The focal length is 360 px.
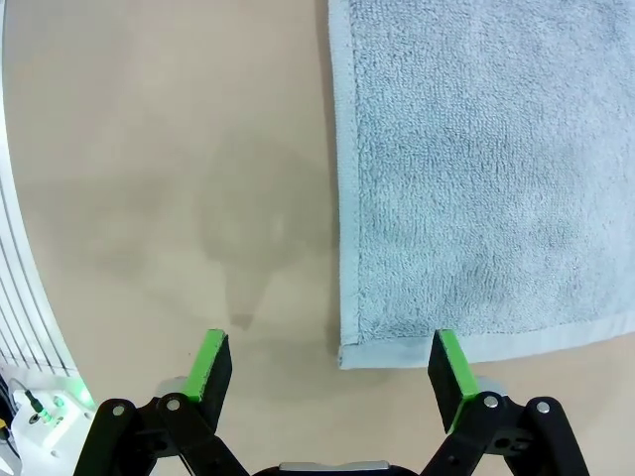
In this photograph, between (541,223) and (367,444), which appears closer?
(541,223)

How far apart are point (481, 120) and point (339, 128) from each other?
0.053m

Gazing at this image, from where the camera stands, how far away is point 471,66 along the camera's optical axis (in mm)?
111

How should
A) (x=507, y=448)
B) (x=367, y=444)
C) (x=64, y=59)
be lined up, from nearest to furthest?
(x=507, y=448) → (x=64, y=59) → (x=367, y=444)

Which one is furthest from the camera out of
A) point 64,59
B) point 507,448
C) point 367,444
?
point 367,444

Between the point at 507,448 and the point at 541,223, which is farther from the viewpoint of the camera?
the point at 541,223

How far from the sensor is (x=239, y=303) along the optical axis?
0.492 feet

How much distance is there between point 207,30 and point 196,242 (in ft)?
0.272

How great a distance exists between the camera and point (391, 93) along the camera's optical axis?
11.8 cm

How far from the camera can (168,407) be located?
3.46 inches

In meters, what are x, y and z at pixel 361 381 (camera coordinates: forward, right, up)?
(0.164, 0.020, -0.065)

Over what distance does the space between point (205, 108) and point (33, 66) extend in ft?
0.312

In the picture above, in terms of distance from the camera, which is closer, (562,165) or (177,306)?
(562,165)

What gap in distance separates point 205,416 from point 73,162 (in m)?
0.118

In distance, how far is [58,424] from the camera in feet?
1.065

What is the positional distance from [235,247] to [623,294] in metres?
0.200

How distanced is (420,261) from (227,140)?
0.088m

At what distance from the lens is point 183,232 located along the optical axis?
0.456 ft

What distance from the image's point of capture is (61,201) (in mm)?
135

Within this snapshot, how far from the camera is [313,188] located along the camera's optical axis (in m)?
0.131

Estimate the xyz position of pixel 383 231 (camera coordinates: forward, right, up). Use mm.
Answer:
(136, 25, 5)

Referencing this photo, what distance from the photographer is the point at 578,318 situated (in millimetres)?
149

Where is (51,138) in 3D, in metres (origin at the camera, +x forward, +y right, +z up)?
(0.124, -0.120, 0.048)
